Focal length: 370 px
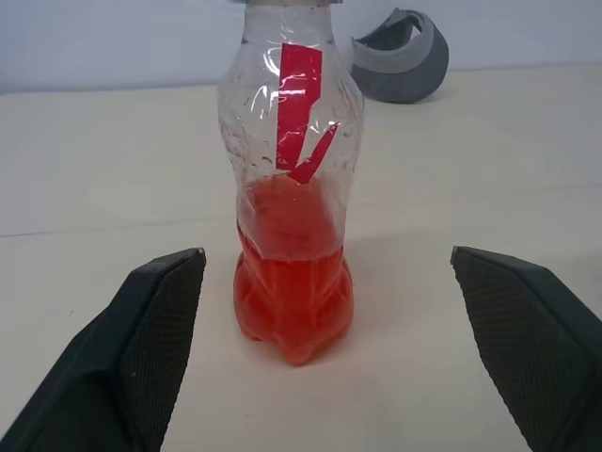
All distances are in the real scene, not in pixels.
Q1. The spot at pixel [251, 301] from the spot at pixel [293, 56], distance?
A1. 0.098 m

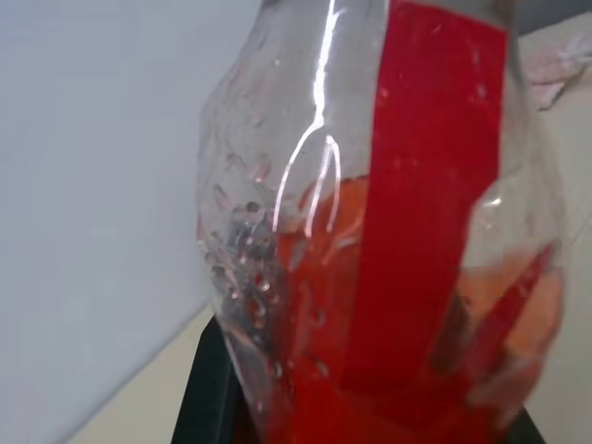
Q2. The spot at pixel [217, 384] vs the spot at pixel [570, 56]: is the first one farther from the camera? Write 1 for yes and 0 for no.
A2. 0

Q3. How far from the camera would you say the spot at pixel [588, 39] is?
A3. 0.477 m

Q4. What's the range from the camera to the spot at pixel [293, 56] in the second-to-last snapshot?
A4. 0.117 m

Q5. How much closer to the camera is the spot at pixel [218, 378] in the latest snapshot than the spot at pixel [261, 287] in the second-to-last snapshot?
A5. 0.090 m

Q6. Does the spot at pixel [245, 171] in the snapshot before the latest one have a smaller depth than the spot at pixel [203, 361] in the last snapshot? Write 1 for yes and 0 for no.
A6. 0

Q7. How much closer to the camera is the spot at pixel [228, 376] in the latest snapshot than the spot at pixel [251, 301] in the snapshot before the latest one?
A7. 0.098 m

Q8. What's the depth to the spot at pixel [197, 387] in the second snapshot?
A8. 0.065 m

